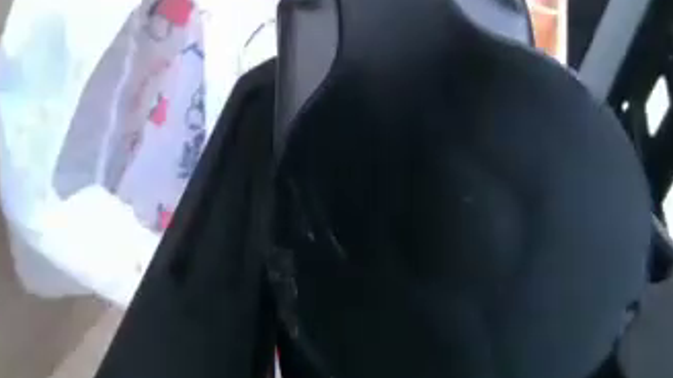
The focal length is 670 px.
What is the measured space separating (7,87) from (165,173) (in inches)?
7.75

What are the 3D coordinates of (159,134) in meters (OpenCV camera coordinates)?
(-0.144, -0.045, 0.538)

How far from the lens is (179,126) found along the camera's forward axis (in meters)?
0.534

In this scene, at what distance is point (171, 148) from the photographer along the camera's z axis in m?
0.537

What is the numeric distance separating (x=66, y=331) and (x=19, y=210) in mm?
279

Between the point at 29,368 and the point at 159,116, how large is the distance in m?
0.248

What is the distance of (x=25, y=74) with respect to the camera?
34.7 centimetres

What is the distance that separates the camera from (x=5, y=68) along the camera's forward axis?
0.350 meters

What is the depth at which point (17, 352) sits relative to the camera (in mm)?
551

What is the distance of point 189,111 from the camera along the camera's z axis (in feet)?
1.732

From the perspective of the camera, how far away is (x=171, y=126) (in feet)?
1.756

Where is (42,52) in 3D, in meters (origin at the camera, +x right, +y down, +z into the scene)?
(-0.155, -0.072, 0.344)

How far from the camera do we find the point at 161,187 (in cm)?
54.4

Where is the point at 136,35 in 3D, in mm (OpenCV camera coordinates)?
(-155, -119, 506)

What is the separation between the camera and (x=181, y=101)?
52.7 cm
